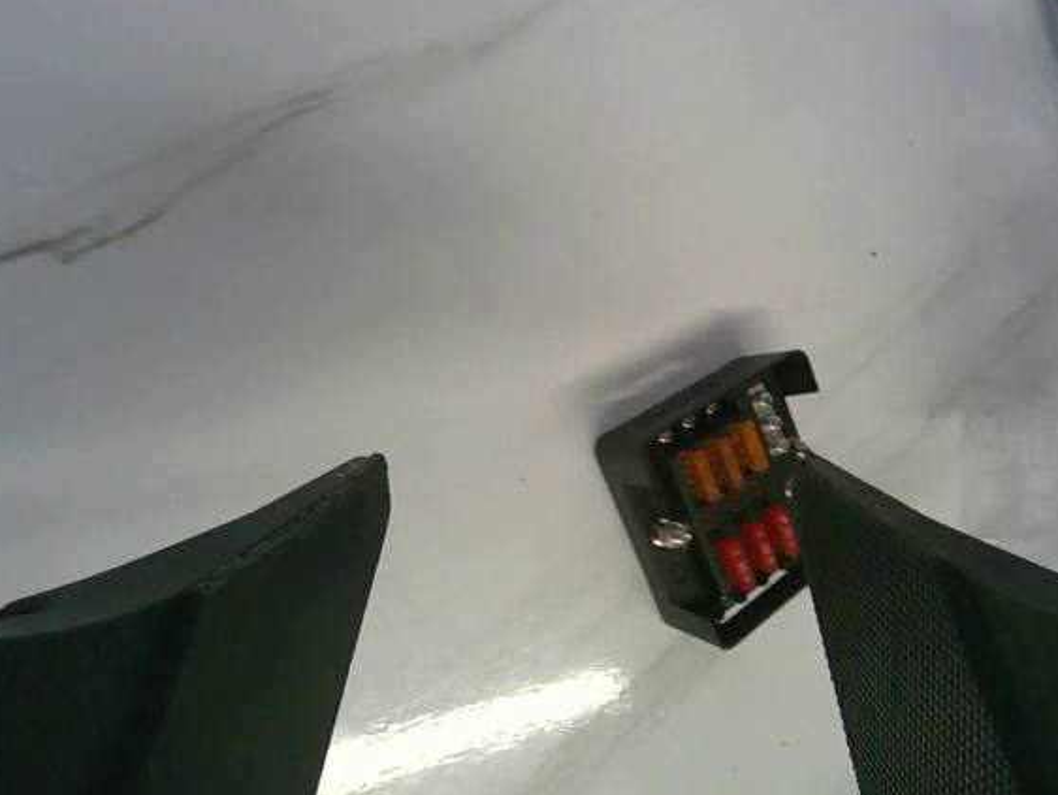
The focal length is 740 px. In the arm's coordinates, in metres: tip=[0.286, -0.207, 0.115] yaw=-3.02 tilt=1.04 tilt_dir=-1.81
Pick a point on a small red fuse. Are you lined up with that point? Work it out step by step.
Small red fuse: pixel (774, 519)
Spot straight below the gripper: (401, 448)
Gap right in the picture ≈ 0.134 m
Gap up in the picture ≈ -0.030 m
Picture right, in the arm's axes = (cos(yaw), sin(yaw)) = (cos(-3.02), sin(-3.02)) = (-0.993, -0.121)
Picture up, in the arm's axes = (-sin(yaw), cos(yaw)) = (0.121, -0.993)
Move = gap right × picture right + gap up × picture up = 0.134 × (-0.993, -0.121) + (-0.030) × (0.121, -0.993) = (-0.137, 0.014) m
Goal = tip + move = (0.286, -0.207) + (-0.137, 0.014) = (0.149, -0.193) m
Length of the move = √((-0.137)² + 0.014²) = 0.138 m
Lined up (within 0.02 m)? 0.138 ≥ 0.02, so no
